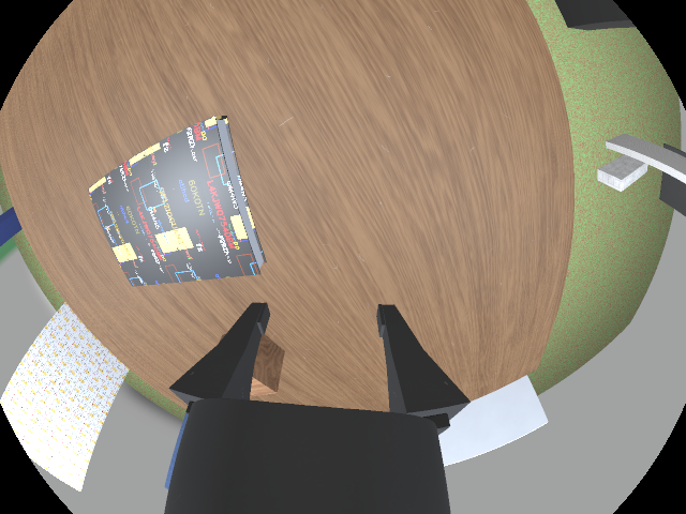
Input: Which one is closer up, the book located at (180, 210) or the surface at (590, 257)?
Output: The book located at (180, 210), I think.
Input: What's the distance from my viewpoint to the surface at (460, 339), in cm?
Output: Approximately 24.7 centimeters.
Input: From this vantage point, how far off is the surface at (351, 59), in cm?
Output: 10.7 centimeters, roughly.
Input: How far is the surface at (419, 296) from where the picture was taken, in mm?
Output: It's 206 millimeters away.
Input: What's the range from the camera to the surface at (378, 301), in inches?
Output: The camera is 8.2 inches from the surface at (378, 301).
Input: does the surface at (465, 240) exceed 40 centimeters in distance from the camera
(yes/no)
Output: No.
